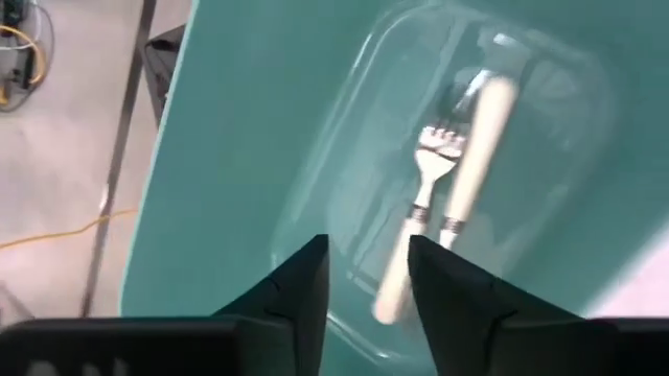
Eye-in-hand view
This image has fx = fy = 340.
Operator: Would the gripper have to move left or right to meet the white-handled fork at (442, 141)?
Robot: right
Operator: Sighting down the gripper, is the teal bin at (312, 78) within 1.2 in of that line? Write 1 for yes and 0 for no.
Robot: 0
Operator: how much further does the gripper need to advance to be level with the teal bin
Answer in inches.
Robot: 5.2
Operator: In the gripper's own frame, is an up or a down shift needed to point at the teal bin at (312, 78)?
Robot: up
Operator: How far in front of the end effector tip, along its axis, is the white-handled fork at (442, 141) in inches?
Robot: 4.6
